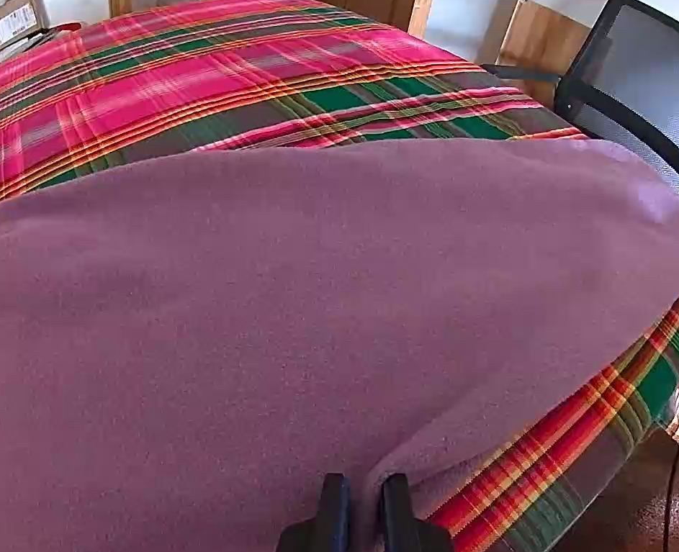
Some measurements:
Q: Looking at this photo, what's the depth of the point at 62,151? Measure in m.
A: 0.25 m
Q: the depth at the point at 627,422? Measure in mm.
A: 149 mm
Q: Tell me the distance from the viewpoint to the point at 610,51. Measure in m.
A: 0.84 m
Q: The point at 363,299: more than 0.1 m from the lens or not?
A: yes
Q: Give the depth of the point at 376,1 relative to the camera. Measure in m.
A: 1.08 m
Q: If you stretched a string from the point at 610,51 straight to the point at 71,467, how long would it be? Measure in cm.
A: 122 cm
